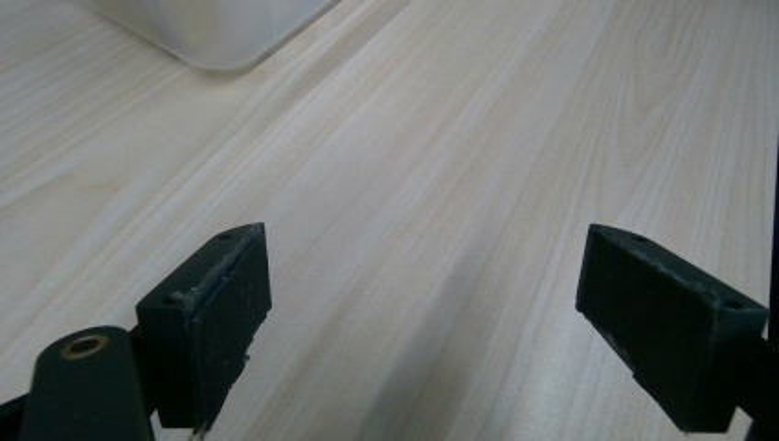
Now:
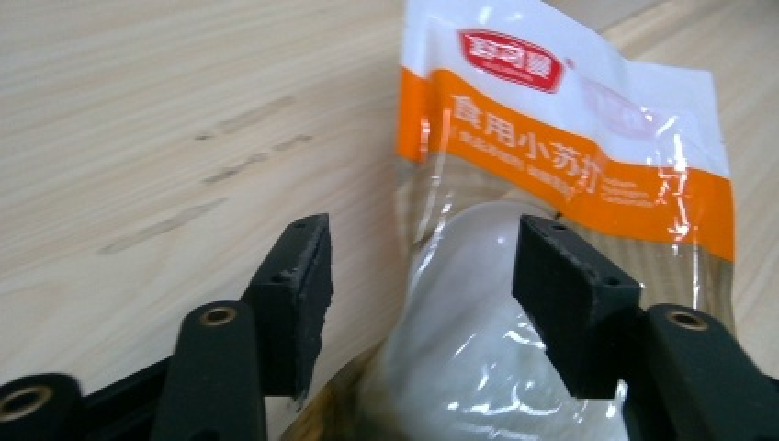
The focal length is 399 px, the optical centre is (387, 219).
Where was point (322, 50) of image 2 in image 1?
out of view
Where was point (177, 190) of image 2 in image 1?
out of view
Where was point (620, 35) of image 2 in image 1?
[334, 25]
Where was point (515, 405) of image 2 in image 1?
out of view
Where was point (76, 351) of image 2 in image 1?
out of view
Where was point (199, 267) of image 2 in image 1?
out of view
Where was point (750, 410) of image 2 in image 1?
on the gripper
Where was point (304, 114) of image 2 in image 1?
out of view
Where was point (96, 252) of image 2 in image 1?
out of view
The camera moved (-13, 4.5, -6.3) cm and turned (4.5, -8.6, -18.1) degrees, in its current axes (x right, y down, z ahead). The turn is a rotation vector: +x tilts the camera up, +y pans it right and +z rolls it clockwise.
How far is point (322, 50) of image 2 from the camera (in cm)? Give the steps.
Match in image 1: out of view, so can't triangulate
Depth ≈ 22.1 cm
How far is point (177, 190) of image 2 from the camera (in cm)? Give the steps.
Match in image 1: out of view, so can't triangulate
Depth ≈ 16.2 cm
